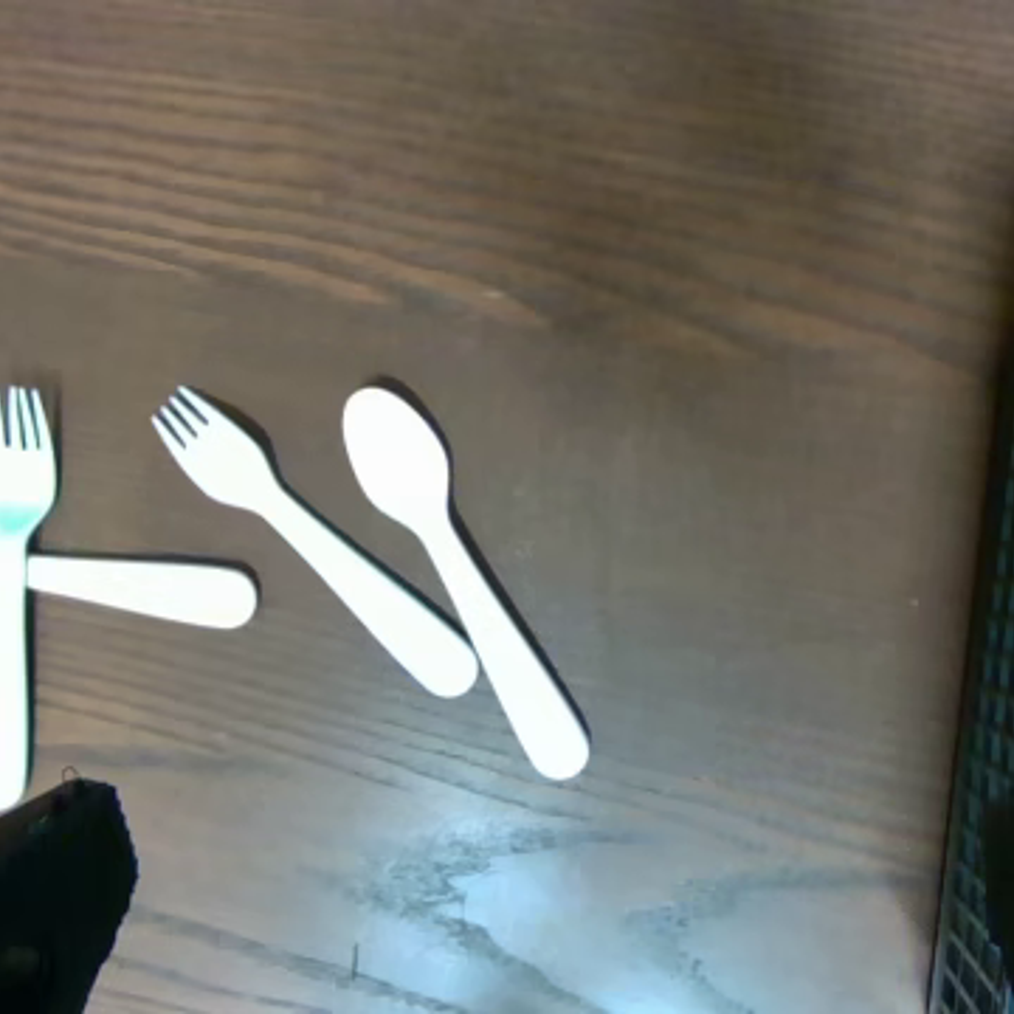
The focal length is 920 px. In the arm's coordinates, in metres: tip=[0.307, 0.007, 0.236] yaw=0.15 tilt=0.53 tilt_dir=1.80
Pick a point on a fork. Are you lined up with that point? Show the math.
Fork: pixel (218, 452)
Where the gripper would land: (565, 648)
Gap right in the picture ≈ -0.133 m
Gap up in the picture ≈ 0.073 m
Picture right, in the arm's axes = (cos(yaw), sin(yaw)) = (cos(0.15), sin(0.15)) = (0.989, 0.149)
Picture up, in the arm's axes = (-sin(yaw), cos(yaw)) = (-0.149, 0.989)
Move = gap right · picture right + gap up · picture up = -0.133 · (0.989, 0.149) + 0.073 · (-0.149, 0.989) = (-0.142, 0.052) m
Goal = tip + move = (0.307, 0.007) + (-0.142, 0.052) = (0.165, 0.059) m
Distance to move = √((-0.142)² + 0.052²) = 0.151 m
Lined up (within 0.02 m)? 0.151 ≥ 0.02, so no
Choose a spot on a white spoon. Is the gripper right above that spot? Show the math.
White spoon: pixel (395, 449)
Where the gripper would land: (565, 648)
Gap right in the picture ≈ -0.065 m
Gap up in the picture ≈ 0.074 m
Picture right, in the arm's axes = (cos(yaw), sin(yaw)) = (cos(0.15), sin(0.15)) = (0.989, 0.149)
Picture up, in the arm's axes = (-sin(yaw), cos(yaw)) = (-0.149, 0.989)
Move = gap right · picture right + gap up · picture up = -0.065 · (0.989, 0.149) + 0.074 · (-0.149, 0.989) = (-0.075, 0.064) m
Goal = tip + move = (0.307, 0.007) + (-0.075, 0.064) = (0.232, 0.071) m
Distance to move = √((-0.075)² + 0.064²) = 0.099 m
Lined up (within 0.02 m)? 0.099 ≥ 0.02, so no
